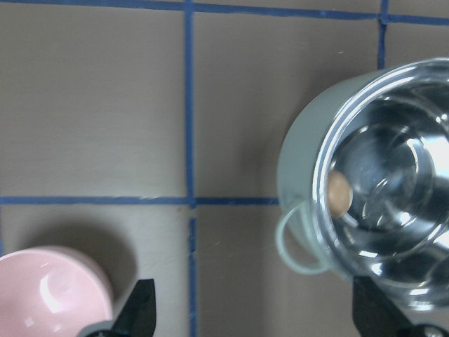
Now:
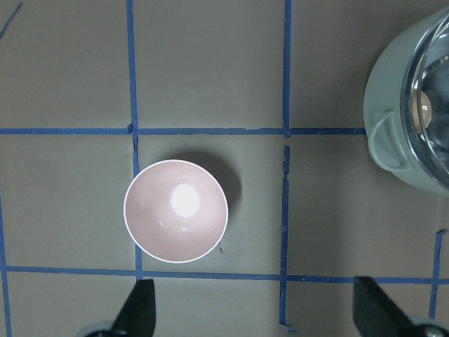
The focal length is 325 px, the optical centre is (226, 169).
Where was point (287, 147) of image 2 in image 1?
[192, 219]
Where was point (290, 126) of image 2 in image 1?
[195, 195]
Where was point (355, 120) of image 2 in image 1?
[271, 188]
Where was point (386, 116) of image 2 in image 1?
[296, 207]
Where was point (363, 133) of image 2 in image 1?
[280, 203]
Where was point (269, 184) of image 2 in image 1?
[170, 265]
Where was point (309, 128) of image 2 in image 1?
[217, 197]
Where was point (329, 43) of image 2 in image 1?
[240, 99]
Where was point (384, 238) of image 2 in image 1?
[305, 321]
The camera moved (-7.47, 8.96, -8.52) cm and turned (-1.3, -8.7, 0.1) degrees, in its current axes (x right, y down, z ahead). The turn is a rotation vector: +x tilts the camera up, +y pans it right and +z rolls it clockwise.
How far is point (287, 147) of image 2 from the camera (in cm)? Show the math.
Match in image 1: (192, 219)
Lens distortion: small
With the camera's turn undone = (192, 219) rotated by (1.3, 8.7, -0.1) degrees = (242, 211)
Shift in y = 211 - 147 = 64 px
Pixels from centre = 211 - 169 = 42 px
Depth = (focal length × move down - pixels from centre × move ahead) / shift = (325 × 8.96 - 42 × (-8.52)) / 64 = (2912 - (-357.84)) / 64 = 3269.84 / 64 = 51.1 cm
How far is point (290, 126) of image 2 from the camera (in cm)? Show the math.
Match in image 1: (195, 195)
Lens distortion: small
With the camera's turn undone = (195, 195) rotated by (1.3, 8.7, -0.1) degrees = (245, 188)
Shift in y = 188 - 126 = 62 px
Pixels from centre = 188 - 169 = 19 px
Depth = (focal length × move down - pixels from centre × move ahead) / shift = (325 × 8.96 - 19 × (-8.52)) / 62 = (2912 - (-161.88)) / 62 = 3073.88 / 62 = 49.6 cm
